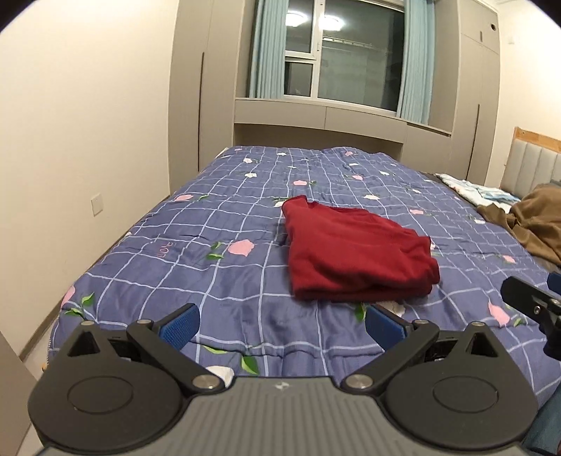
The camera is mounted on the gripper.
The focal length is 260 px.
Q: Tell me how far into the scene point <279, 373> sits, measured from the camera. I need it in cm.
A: Depth: 21.0 centimetres.
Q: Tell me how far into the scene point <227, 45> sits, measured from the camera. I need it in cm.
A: Depth: 150.2 centimetres.
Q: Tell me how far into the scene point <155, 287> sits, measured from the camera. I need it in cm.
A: Depth: 28.5 centimetres.
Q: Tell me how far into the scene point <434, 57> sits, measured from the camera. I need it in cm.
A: Depth: 176.7 centimetres.
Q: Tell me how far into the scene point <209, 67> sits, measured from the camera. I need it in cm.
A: Depth: 158.8 centimetres.
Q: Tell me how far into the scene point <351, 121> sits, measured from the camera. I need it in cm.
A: Depth: 178.5 centimetres.
